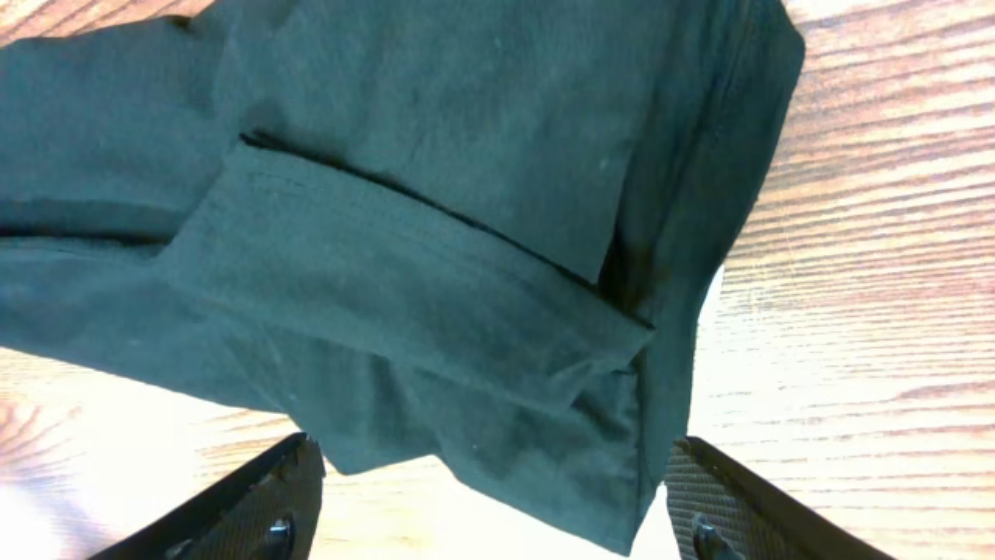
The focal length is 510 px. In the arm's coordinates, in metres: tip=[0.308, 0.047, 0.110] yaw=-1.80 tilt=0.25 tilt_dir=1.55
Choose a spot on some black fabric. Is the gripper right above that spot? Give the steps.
Black fabric: at (375, 210)
Where the gripper would land: (566, 240)
Error right in the picture ≈ -0.076 m
Error up in the picture ≈ 0.006 m
Picture right, in the arm's axes = (cos(yaw), sin(yaw)) = (cos(-1.80), sin(-1.80)) = (-0.227, -0.974)
Picture up, in the arm's axes = (-sin(yaw), cos(yaw)) = (0.974, -0.227)
Move = error right · picture right + error up · picture up = -0.076 · (-0.227, -0.974) + 0.006 · (0.974, -0.227) = (0.023, 0.073) m
New position = tip + move = (0.308, 0.047) + (0.023, 0.073) = (0.331, 0.120) m
Length of the move = √(0.023² + 0.073²) = 0.077 m
Lined up (within 0.02 m)? 0.077 ≥ 0.02, so no
